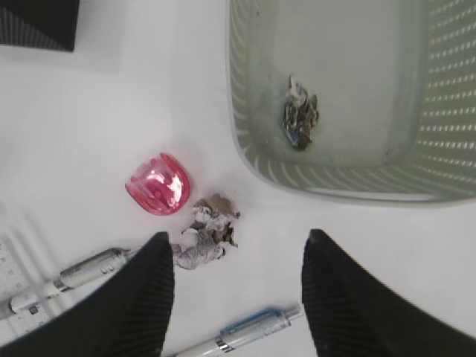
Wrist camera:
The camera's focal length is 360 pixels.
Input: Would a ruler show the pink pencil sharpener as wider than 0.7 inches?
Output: Yes
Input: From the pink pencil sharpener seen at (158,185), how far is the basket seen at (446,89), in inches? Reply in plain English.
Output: Taking depth into account, the pink pencil sharpener and the basket are 8.0 inches apart.
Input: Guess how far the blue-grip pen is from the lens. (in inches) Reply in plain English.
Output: Looking through the camera, the blue-grip pen is about 10.2 inches away.
